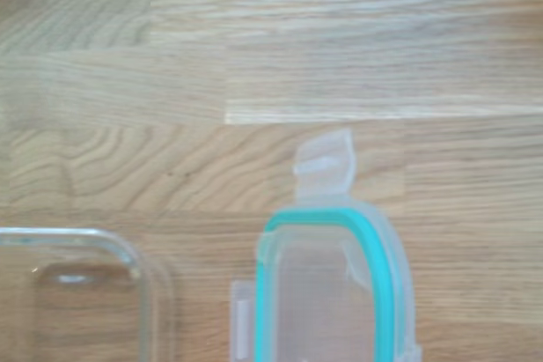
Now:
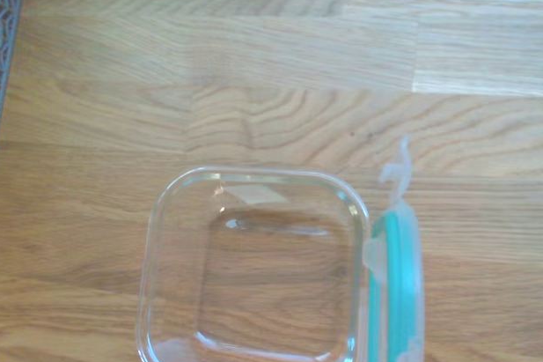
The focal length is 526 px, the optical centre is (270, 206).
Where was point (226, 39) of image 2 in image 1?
[40, 77]
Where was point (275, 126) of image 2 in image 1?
[94, 170]
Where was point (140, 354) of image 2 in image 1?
out of view
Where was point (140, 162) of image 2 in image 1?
out of view
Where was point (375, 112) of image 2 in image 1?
[190, 148]
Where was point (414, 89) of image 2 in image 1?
[227, 121]
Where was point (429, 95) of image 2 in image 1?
[243, 126]
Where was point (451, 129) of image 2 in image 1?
[266, 163]
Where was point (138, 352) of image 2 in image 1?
out of view
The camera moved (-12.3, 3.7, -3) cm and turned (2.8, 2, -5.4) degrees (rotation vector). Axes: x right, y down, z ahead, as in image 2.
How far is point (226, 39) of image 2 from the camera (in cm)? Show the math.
Match in image 1: (40, 77)
Lens distortion: small
Corrected for the turn = (40, 77) rotated by (-2.8, -2, 5.4) degrees = (33, 80)
Disparity in x = 33 - 226 = -193 px
Pixels from centre = 33 - 270 = -237 px
Depth = (focal length · move right - pixels from centre · move ahead) / disparity = (526 · (-12.3) - (-237) · (-3)) / (-193) = (-6469.8 - 711) / (-193) = -7180.8 / (-193) = 37.2 cm
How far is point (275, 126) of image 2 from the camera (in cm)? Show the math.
Match in image 1: (94, 170)
Lens distortion: small
Corrected for the turn = (94, 170) rotated by (-2.8, -2, 5.4) degrees = (77, 178)
Disparity in x = 77 - 275 = -198 px
Pixels from centre = 77 - 270 = -193 px
Depth = (focal length · move right - pixels from centre · move ahead) / disparity = (526 · (-12.3) - (-193) · (-3)) / (-198) = (-6469.8 - 579) / (-198) = -7048.8 / (-198) = 35.6 cm
